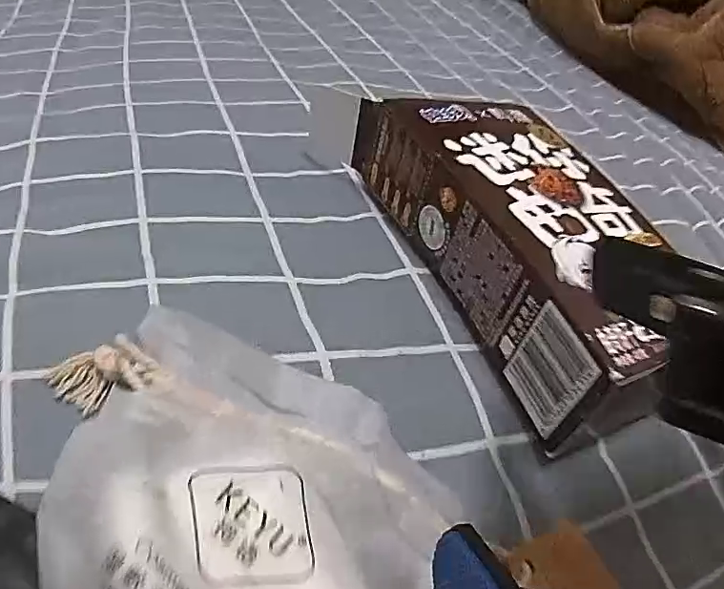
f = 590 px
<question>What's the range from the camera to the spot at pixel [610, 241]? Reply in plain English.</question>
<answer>Estimated at 5.6 in.</answer>
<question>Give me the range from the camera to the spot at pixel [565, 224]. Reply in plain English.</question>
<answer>I'd say 7.9 in.</answer>
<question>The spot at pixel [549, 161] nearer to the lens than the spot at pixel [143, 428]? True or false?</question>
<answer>False.</answer>
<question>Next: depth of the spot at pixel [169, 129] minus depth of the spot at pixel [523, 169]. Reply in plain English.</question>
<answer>by 2.1 in</answer>
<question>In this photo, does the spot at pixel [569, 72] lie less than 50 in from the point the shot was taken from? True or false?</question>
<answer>True.</answer>
